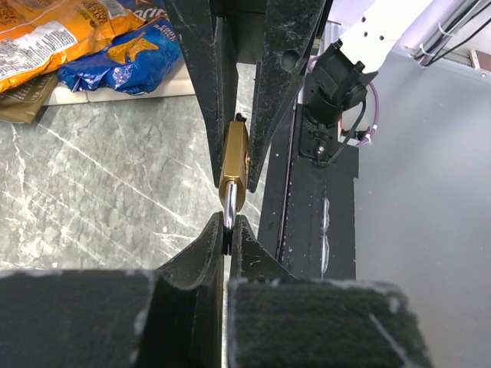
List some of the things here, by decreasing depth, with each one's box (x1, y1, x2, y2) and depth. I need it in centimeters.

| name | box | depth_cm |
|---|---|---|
| white tray | [44, 61, 194, 106] | 50.6 |
| orange snack bag | [0, 0, 144, 93] | 42.6 |
| blue snack bag | [58, 0, 181, 95] | 42.3 |
| brown snack bag | [0, 73, 58, 123] | 42.0 |

